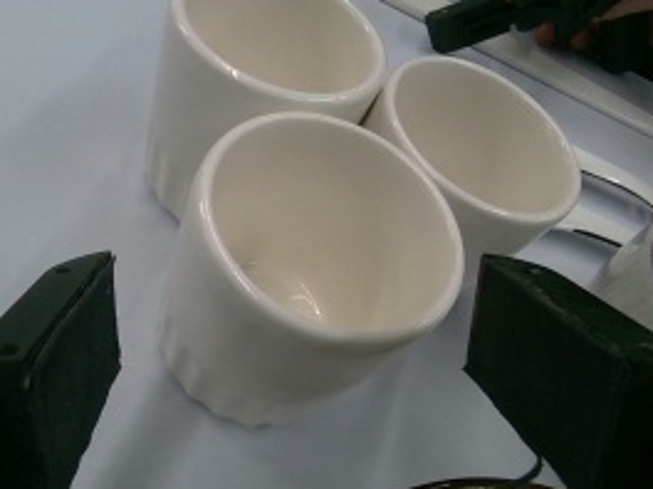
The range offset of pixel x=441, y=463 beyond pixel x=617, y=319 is 9.1 centimetres.
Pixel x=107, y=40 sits 22.1 centimetres from the camera.
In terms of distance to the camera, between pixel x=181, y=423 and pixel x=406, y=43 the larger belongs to pixel x=406, y=43.
